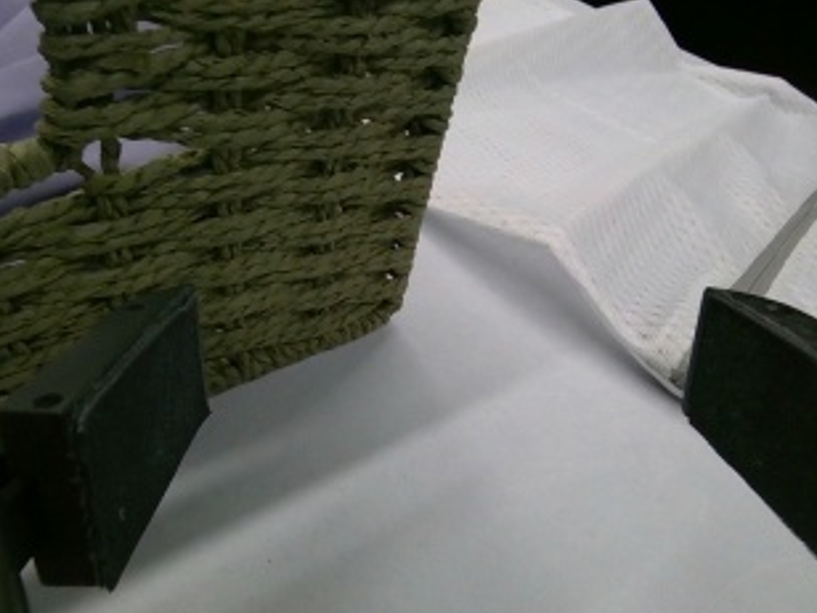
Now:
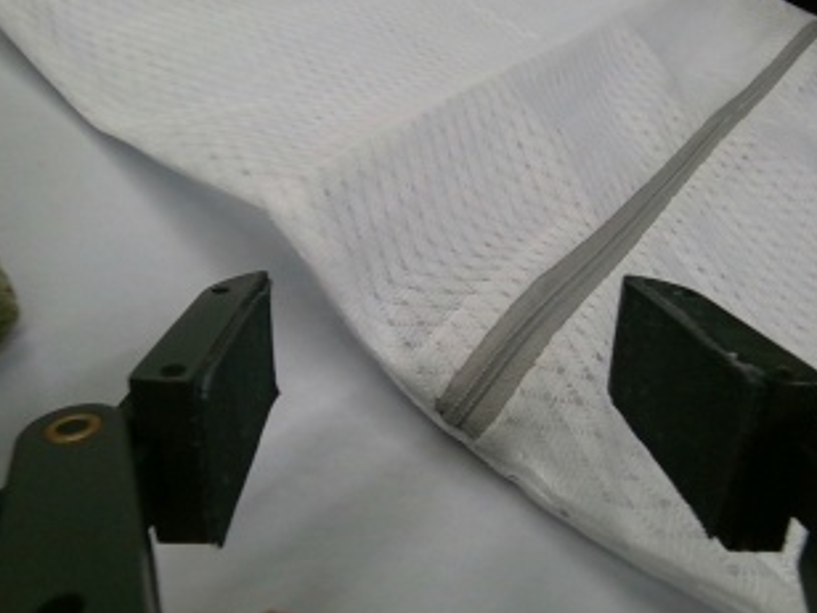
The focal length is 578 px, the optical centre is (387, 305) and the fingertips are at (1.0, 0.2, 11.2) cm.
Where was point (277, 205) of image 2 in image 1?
[553, 243]
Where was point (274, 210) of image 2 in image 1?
[553, 246]
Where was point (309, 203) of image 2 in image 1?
[571, 242]
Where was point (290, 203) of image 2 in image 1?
[561, 241]
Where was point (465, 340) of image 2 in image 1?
[686, 334]
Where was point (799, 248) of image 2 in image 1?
out of view
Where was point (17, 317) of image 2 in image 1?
[401, 303]
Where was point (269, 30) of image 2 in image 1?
[467, 129]
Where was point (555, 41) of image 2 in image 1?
[677, 143]
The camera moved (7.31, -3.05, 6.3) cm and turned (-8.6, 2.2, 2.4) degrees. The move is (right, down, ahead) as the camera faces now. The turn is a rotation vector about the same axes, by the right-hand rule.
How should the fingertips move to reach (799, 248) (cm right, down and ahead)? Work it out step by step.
Same point in image 1: out of view, so can't triangulate
Estimated depth ≈ 20.0 cm
Right of the camera = (x − centre x) × depth ÷ focal length = (799 − 387) × 20.0 ÷ 578 = 14.3 cm
Down from the camera = (y − centre y) × depth ÷ focal length = (248 − 305) × 20.0 ÷ 578 = -2.0 cm
From the fingertips = (right, down, depth) − fingertips = (14.3, -2.0, 20.0) − (1.0, 0.2, 11.2) = (13.3, -2.2, 8.8) cm
Would closing now pinch that exact spot? no
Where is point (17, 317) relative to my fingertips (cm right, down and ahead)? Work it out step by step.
Same point in image 1: (401, 303)
Lens distortion: small
Corrected for the turn = (401, 303) rotated by (8.6, -2.2, -2.4) degrees = (377, 215)
Shift in x = 377 − 17 = 360 px
Pixels from centre = 377 − 387 = -10 px
Depth = (focal length × move right − pixels from centre × move ahead) ÷ shift = (578 × 7.31 − (-10) × 6.3) ÷ 360 = (4225.18 − (-63)) ÷ 360 = 4288.18 ÷ 360 = 11.9 cm
Right of the camera = (x − centre x) × depth ÷ focal length = (17 − 387) × 11.9 ÷ 578 = -7.6 cm
Down from the camera = (y − centre y) × depth ÷ focal length = (317 − 305) × 11.9 ÷ 578 = 0.2 cm
From the fingertips = (right, down, depth) − fingertips = (-7.6, 0.2, 11.9) − (1.0, 0.2, 11.2) = (-8.6, 0.0, 0.7) cm
Would closing now pinch that exact spot? no
